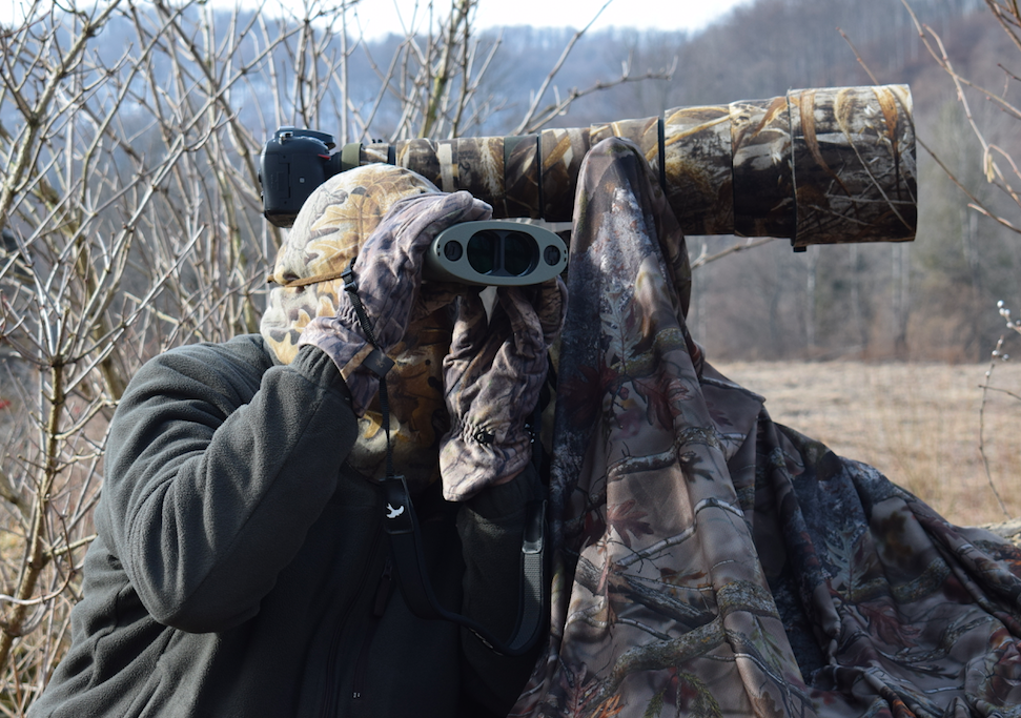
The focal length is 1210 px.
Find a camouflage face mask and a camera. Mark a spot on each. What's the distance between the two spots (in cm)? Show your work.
Camouflage face mask: at (320, 294), depth ≈ 107.3 cm
Camera: at (690, 159), depth ≈ 121.4 cm
Offset across the image ≈ 37.7 cm
Depth offset = 121.4 − 107.3 = 14.1 cm
Straight-line distance = √(offset across the image² + depth offset²) = √(37.7² + 14.1²) = 40.3 cm
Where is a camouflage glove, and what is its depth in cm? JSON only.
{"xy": [496, 384], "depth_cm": 107.9}
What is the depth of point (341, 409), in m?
0.98
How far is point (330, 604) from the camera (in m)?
1.06
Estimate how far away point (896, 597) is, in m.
1.24
